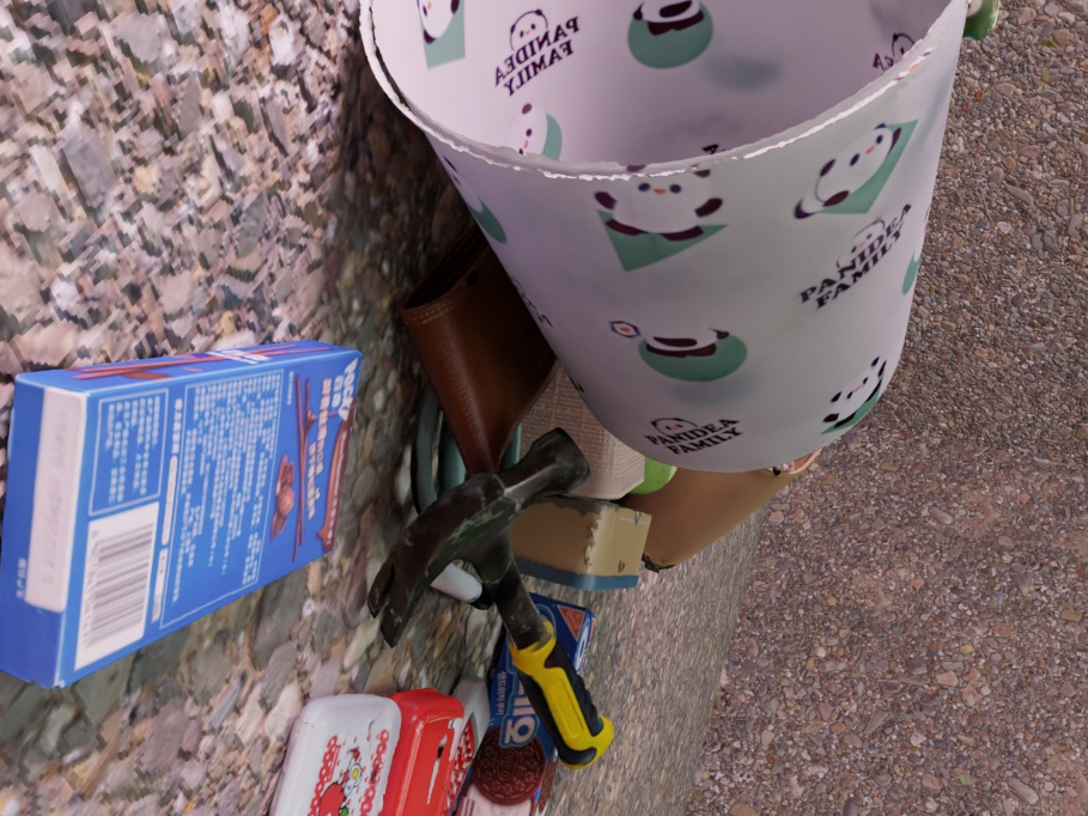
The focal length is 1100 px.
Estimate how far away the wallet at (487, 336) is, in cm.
56.9
